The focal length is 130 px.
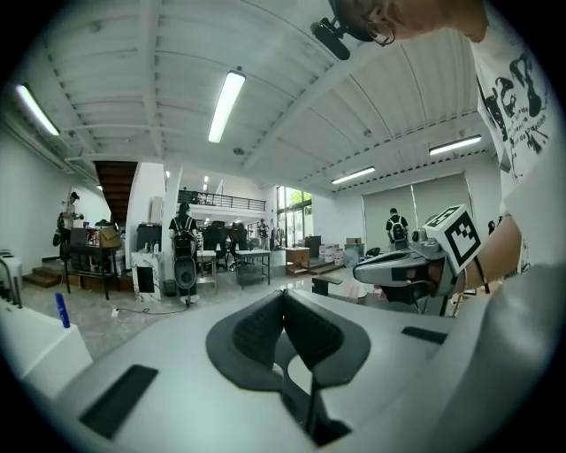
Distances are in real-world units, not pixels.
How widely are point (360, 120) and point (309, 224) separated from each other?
14.401ft

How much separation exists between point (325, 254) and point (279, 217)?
2.74m

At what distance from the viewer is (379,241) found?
4.54m

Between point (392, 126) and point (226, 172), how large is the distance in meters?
3.94

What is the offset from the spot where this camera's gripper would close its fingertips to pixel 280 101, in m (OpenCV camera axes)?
(-0.055, -1.934, 1.489)

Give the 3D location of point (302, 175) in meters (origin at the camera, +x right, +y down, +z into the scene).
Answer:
(0.615, -1.677, 4.351)

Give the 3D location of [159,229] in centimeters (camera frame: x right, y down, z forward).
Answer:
(-271.4, 10.1, 230.2)

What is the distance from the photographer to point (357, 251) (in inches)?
179.55

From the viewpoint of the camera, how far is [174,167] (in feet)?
7.83

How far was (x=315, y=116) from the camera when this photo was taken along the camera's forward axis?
6.323ft

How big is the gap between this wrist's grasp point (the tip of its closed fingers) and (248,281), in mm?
3588

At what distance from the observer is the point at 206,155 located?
2818mm

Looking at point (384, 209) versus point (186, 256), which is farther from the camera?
point (384, 209)

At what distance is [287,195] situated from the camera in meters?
6.36

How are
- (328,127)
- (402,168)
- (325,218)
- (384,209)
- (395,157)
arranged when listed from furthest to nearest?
(325,218), (384,209), (402,168), (395,157), (328,127)

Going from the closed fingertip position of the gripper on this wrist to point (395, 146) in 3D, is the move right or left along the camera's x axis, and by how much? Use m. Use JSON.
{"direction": "right", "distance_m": 2.671}

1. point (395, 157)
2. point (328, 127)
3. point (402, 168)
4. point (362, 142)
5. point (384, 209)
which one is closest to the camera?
point (328, 127)

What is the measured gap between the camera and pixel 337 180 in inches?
149.51

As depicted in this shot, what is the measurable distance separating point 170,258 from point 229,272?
144.5cm

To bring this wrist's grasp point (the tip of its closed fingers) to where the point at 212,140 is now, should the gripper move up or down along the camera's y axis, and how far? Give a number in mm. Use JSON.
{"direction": "up", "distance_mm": 1472}

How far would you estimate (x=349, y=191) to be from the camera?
5.21m

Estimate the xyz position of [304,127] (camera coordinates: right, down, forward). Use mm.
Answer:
(400, -1874, 2228)

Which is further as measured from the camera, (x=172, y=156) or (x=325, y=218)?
(x=325, y=218)

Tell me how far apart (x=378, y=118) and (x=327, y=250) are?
4.56 m

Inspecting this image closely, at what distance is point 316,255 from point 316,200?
2.58 meters

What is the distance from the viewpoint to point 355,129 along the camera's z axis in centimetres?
215.2

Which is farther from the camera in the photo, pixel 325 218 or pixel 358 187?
pixel 325 218
